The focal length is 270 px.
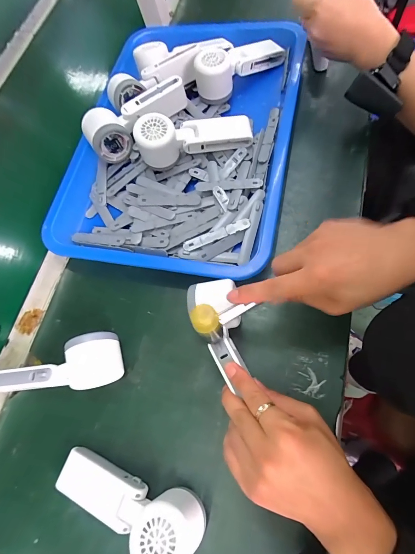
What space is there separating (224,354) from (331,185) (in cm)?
29.1

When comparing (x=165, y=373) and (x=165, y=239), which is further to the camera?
(x=165, y=239)

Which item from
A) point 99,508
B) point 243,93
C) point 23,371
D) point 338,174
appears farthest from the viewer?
point 243,93

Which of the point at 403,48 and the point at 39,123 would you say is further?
the point at 39,123

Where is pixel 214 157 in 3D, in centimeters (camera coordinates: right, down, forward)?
(1.4, -17.9, 42.9)

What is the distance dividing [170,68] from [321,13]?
236mm

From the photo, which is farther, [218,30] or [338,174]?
[218,30]

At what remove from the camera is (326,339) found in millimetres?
313

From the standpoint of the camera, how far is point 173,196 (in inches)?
15.98

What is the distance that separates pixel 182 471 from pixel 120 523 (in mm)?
70

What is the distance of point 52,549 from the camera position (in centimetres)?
29.4

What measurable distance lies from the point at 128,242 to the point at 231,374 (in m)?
0.237

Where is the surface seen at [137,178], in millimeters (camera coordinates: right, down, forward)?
(-103, -149, 441)

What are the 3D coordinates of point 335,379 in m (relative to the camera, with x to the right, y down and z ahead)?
(0.147, 0.118, 0.292)

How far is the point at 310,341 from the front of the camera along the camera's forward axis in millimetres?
316

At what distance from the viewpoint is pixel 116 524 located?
26.0 cm

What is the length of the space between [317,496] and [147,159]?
1.457 feet

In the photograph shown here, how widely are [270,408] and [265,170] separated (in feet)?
1.035

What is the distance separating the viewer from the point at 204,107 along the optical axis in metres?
0.486

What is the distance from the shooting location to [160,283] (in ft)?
1.268

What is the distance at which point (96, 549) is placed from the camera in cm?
28.7

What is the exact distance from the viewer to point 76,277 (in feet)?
1.374

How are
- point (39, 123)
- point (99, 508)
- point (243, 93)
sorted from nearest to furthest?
1. point (99, 508)
2. point (243, 93)
3. point (39, 123)
